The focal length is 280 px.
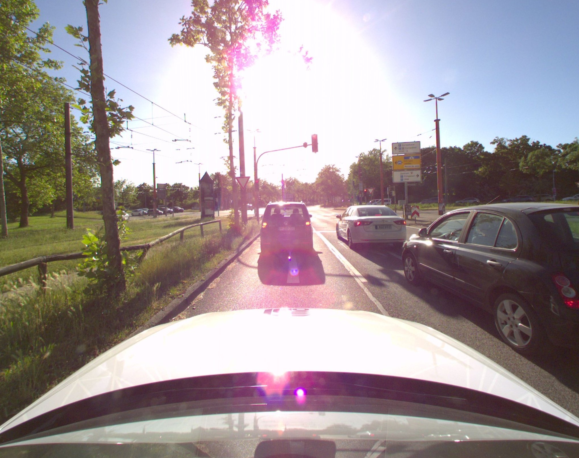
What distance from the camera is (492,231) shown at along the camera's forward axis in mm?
3735

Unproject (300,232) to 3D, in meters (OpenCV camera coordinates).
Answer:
(0.32, 0.10, 8.66)

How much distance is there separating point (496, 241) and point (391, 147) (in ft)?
67.7

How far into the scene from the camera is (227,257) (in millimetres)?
7348

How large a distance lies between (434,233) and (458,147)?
71.3 metres

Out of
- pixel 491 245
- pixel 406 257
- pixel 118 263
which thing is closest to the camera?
pixel 491 245

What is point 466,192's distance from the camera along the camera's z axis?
64.6 meters

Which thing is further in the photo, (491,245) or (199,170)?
(199,170)

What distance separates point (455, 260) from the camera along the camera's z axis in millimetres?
3971

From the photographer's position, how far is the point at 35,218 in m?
42.1

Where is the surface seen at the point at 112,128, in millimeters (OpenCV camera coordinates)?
(-2748, -1537, 4089)

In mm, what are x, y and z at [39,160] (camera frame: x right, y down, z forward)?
(-24534, -6560, 26043)

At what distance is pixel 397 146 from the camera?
73.6 ft

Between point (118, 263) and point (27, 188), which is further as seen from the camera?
point (27, 188)

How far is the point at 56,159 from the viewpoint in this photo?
76.2 ft

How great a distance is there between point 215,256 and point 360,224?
454 centimetres

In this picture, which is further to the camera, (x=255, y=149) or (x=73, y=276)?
(x=255, y=149)

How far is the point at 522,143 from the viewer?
61.3 meters

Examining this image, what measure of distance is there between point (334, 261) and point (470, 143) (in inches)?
3055

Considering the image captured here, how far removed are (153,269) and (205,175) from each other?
88.0 ft

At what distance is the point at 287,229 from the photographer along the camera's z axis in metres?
8.77

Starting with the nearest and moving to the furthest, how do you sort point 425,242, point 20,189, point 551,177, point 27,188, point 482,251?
1. point 482,251
2. point 425,242
3. point 27,188
4. point 20,189
5. point 551,177

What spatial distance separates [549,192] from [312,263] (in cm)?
7212
